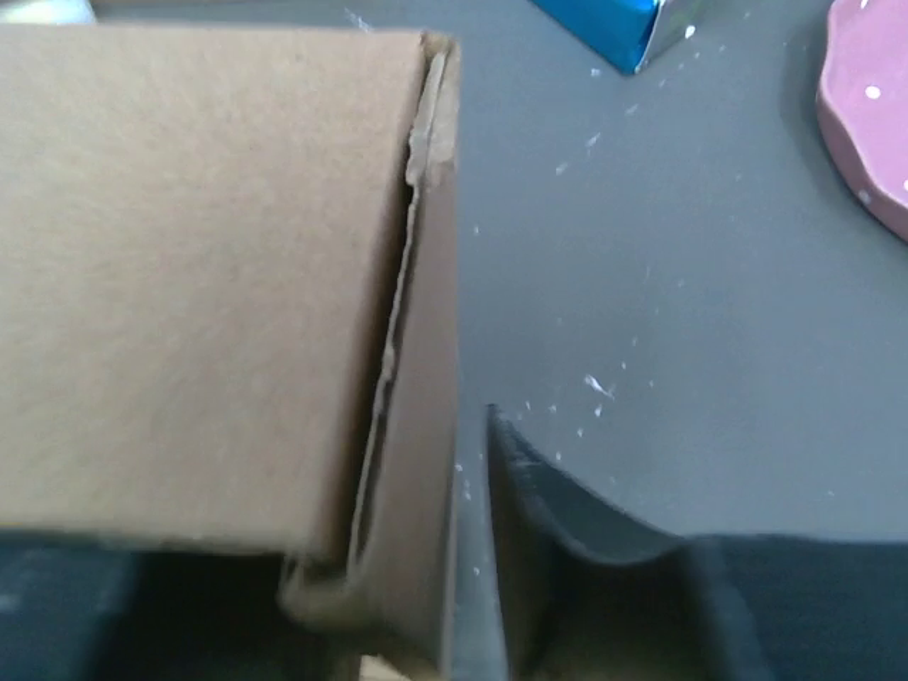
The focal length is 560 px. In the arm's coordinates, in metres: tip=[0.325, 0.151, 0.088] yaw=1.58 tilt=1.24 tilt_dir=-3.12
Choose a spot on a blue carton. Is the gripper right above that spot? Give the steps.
Blue carton: pixel (629, 31)
Where the gripper would land: (451, 464)
Error right in the image: about 0.086 m
Error up in the image: about 0.197 m
Image right, in the arm's axes = (cos(yaw), sin(yaw)) = (cos(1.58), sin(1.58)) = (-0.009, 1.000)
Image up, in the arm's axes = (-sin(yaw), cos(yaw)) = (-1.000, -0.009)
Move = error right * image right + error up * image up = 0.086 * (-0.009, 1.000) + 0.197 * (-1.000, -0.009) = (-0.198, 0.084) m
New position = tip + move = (0.325, 0.151) + (-0.198, 0.084) = (0.127, 0.235) m
Distance to move = sqrt((-0.198)^2 + 0.084^2) = 0.215 m
Lined up (within 0.02 m)? 0.215 >= 0.02, so no
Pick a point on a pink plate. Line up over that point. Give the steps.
Pink plate: pixel (861, 95)
Where the gripper would land: (451, 464)
Error right in the image: about 0.194 m
Error up in the image: about 0.167 m
Image right, in the arm's axes = (cos(yaw), sin(yaw)) = (cos(1.58), sin(1.58)) = (-0.009, 1.000)
Image up, in the arm's axes = (-sin(yaw), cos(yaw)) = (-1.000, -0.009)
Move = error right * image right + error up * image up = 0.194 * (-0.009, 1.000) + 0.167 * (-1.000, -0.009) = (-0.169, 0.192) m
New position = tip + move = (0.325, 0.151) + (-0.169, 0.192) = (0.156, 0.343) m
Distance to move = sqrt((-0.169)^2 + 0.192^2) = 0.256 m
Already lined up (within 0.02 m)? 0.256 >= 0.02, so no
